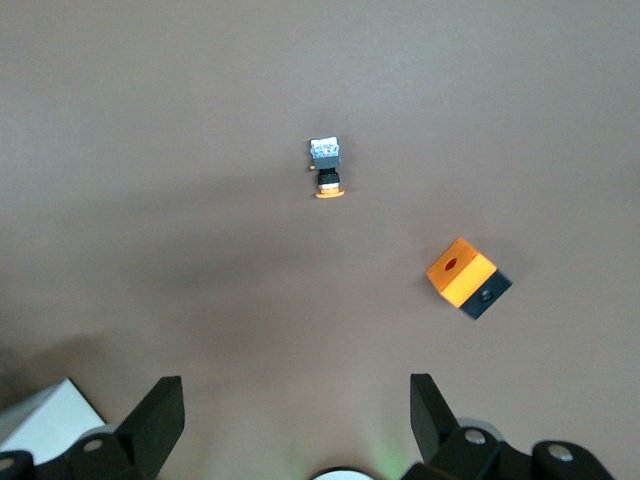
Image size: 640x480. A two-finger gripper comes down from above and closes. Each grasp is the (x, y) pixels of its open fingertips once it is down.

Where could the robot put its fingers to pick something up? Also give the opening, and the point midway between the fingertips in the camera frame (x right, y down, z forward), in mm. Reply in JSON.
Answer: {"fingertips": [[445, 301], [492, 256]], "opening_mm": 88, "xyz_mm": [199, 52, 526]}

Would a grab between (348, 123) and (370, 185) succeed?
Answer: No

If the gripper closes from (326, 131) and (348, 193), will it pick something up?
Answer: Yes

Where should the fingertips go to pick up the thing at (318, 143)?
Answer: [[307, 168], [346, 163]]

